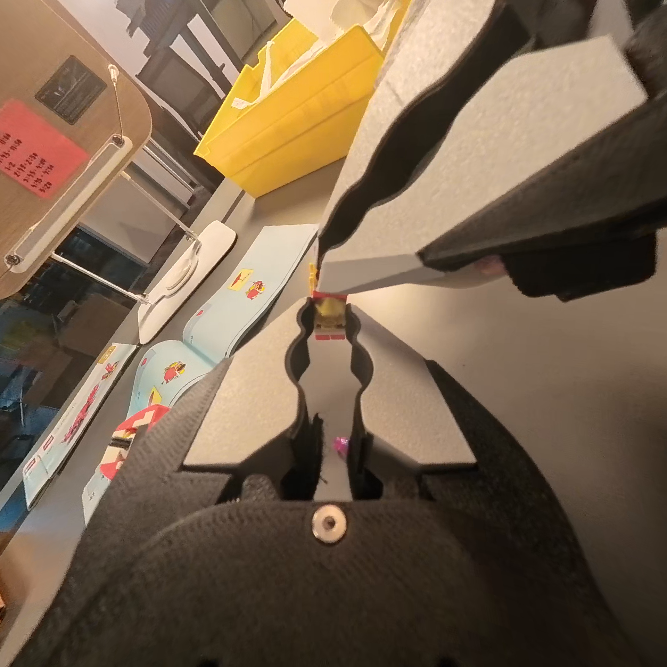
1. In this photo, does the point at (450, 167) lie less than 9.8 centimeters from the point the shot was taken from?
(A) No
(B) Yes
(B) Yes
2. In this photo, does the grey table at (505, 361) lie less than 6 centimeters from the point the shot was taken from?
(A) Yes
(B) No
(B) No
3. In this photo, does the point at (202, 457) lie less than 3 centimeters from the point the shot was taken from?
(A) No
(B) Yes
(A) No
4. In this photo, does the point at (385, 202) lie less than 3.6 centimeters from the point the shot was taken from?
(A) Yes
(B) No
(B) No
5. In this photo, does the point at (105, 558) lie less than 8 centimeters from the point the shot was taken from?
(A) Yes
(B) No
(A) Yes
